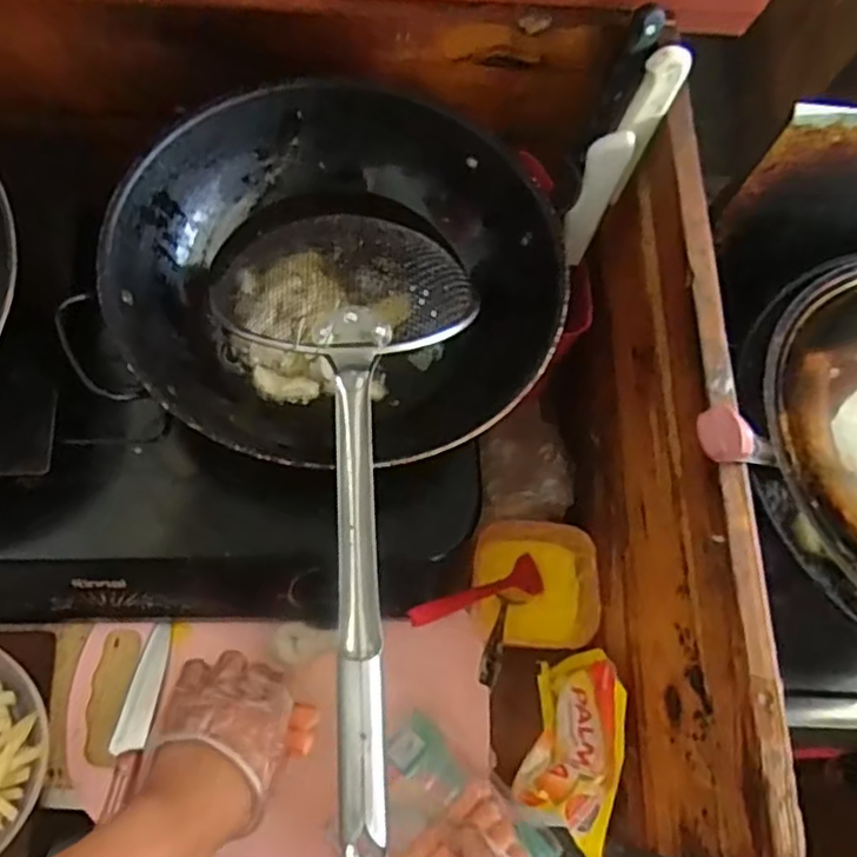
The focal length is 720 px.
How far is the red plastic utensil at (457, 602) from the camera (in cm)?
56.4
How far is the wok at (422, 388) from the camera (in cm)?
52.2
